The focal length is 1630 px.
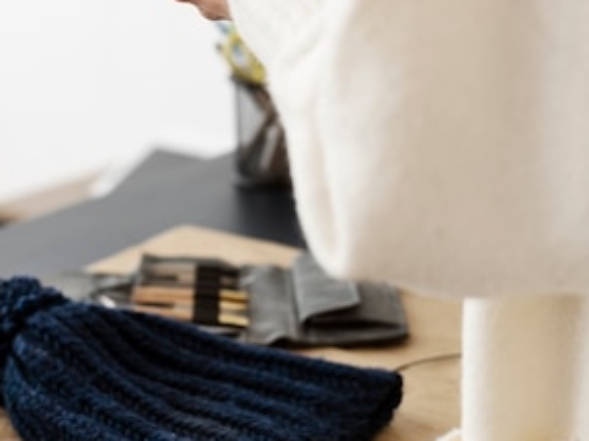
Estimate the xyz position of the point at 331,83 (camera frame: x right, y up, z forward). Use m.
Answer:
(0.01, 0.05, 0.65)

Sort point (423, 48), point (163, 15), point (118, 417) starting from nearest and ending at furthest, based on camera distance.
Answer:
point (423, 48), point (118, 417), point (163, 15)

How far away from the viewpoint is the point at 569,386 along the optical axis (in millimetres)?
757

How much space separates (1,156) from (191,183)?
54.4 inches

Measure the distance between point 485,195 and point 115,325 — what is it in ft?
1.99

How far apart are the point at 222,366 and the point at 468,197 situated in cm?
58

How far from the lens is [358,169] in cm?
65

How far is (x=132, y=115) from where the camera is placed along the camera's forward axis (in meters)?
2.85

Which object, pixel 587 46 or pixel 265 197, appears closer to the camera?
pixel 587 46

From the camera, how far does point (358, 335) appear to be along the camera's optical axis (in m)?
1.35

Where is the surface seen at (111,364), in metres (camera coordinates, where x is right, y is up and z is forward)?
(-0.13, -0.10, 1.17)

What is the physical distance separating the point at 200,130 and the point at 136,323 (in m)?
1.59

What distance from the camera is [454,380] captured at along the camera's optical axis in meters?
1.30

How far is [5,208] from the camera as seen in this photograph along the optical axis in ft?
7.74

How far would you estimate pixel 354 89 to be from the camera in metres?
0.64

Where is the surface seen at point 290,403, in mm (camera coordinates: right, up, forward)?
(-3, -128, 1160)

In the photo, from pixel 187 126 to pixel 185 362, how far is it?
1.62 metres

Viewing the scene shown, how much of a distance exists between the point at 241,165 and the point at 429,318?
1.42 feet

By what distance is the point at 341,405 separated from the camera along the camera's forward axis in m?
1.16

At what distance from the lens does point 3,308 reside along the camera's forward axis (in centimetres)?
120

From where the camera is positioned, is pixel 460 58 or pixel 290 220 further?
pixel 290 220

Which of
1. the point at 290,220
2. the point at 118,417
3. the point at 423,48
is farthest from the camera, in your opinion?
the point at 290,220
